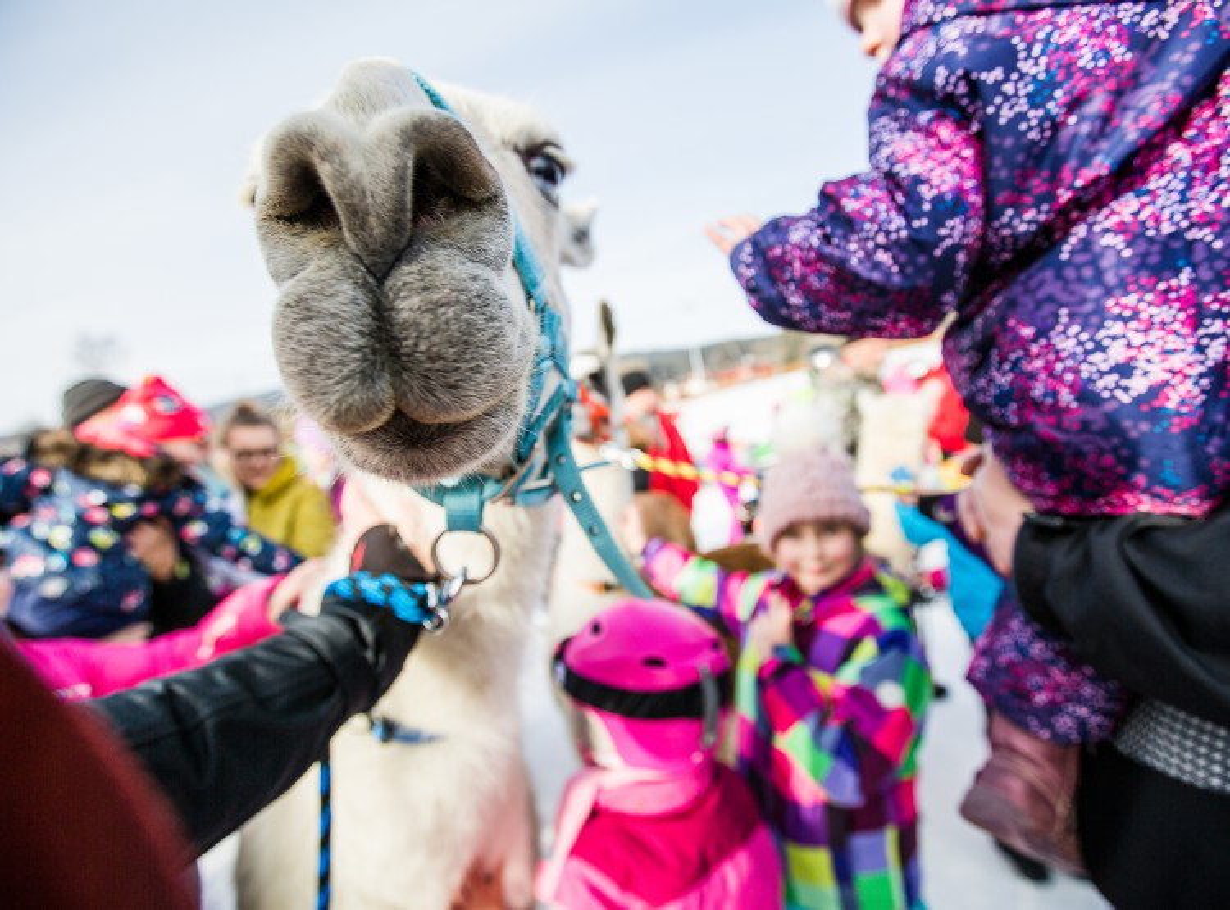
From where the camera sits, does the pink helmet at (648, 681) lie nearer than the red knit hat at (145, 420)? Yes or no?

yes

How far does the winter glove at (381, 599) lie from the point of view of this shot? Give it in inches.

It's 22.7 inches away.

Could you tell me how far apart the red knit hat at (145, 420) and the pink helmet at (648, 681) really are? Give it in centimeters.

approx 122.6 centimeters

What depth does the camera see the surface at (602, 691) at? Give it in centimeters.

The depth is 79.2 centimeters.

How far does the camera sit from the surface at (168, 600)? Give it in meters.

The depth is 1.349 meters.

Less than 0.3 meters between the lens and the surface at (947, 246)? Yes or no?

no

